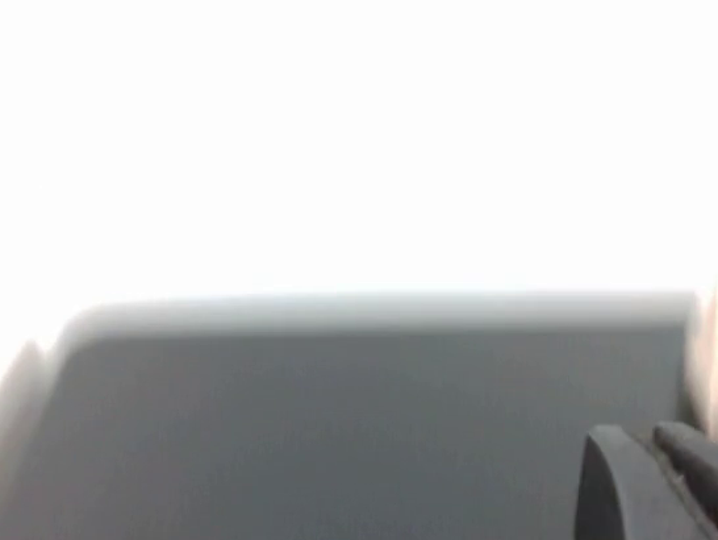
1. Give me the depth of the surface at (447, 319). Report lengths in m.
around 0.589 m
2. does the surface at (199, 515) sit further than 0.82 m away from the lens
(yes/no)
no
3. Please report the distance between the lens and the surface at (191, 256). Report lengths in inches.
around 23.9 in
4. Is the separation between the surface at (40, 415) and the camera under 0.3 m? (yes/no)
no
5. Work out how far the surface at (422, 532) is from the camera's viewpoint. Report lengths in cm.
around 40.0 cm
